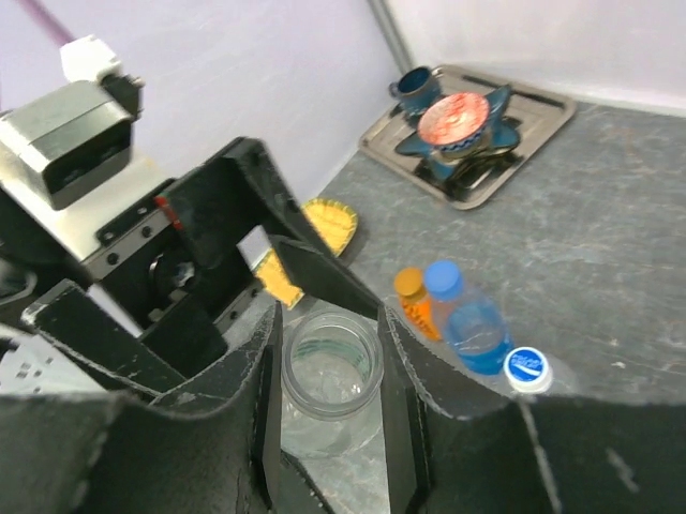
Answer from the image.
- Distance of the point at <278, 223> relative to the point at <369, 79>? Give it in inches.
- 31 inches
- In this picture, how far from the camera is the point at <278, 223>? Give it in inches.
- 9 inches
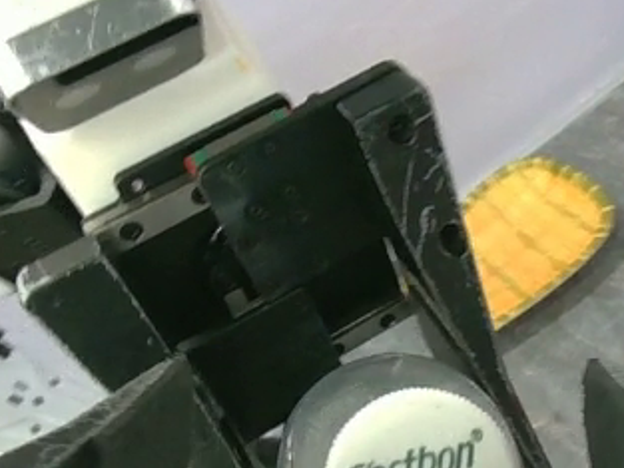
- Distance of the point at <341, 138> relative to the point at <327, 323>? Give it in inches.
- 3 inches
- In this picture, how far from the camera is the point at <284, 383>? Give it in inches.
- 9 inches
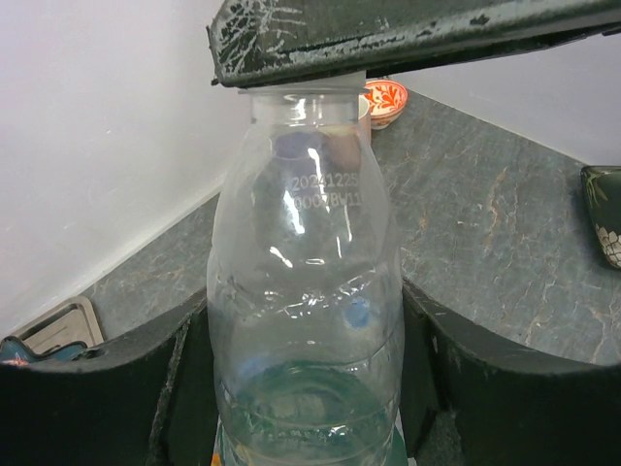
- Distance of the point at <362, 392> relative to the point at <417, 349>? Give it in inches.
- 1 inch
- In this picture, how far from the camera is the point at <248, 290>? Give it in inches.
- 3 inches
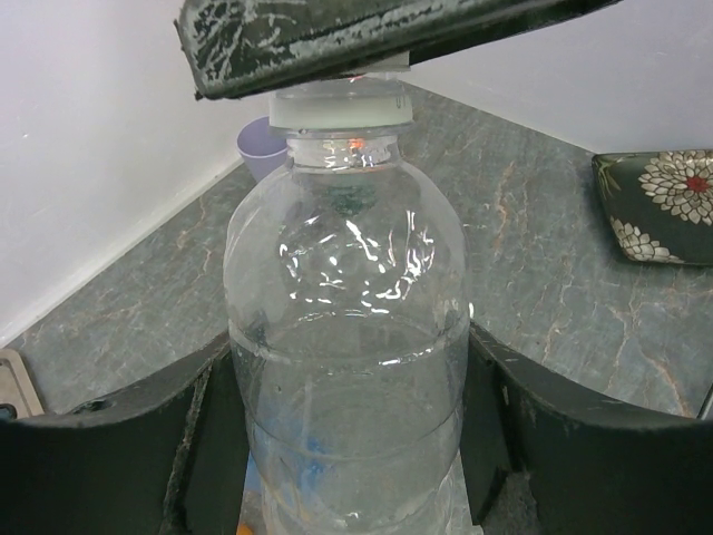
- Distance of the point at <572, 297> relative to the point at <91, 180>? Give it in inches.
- 26 inches
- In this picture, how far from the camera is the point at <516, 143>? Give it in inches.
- 27 inches
